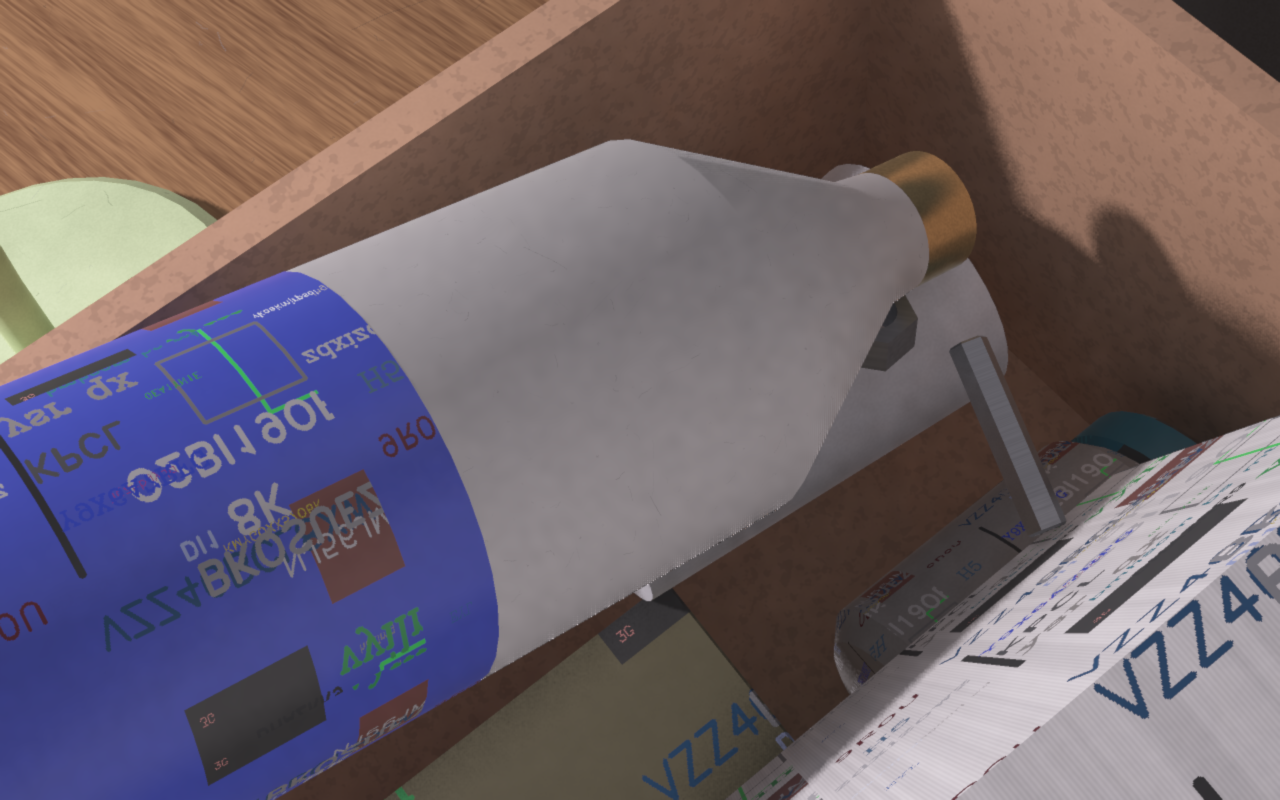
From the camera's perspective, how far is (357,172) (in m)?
0.368

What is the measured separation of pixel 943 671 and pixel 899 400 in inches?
4.91

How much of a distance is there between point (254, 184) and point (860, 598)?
27.8 centimetres

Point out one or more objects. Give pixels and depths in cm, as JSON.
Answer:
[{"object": "bottle", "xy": [424, 458], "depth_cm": 28.1}]

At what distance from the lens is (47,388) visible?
27.7 cm

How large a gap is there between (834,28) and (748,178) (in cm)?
13.1

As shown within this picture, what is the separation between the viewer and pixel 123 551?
257mm

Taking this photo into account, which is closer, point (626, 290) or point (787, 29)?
point (626, 290)

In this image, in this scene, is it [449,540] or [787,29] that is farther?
[787,29]

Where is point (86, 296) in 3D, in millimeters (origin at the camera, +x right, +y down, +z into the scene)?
(-182, -34, 543)

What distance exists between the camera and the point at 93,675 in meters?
0.252

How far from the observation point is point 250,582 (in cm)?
26.5

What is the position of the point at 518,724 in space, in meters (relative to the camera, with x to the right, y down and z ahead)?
(-0.031, 0.083, 0.421)

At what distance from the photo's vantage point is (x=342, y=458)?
10.84 inches

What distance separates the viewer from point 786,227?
13.13 inches

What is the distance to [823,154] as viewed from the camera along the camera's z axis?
50.3cm

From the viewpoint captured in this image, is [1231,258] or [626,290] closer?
[626,290]

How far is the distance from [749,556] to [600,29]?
17.8 cm
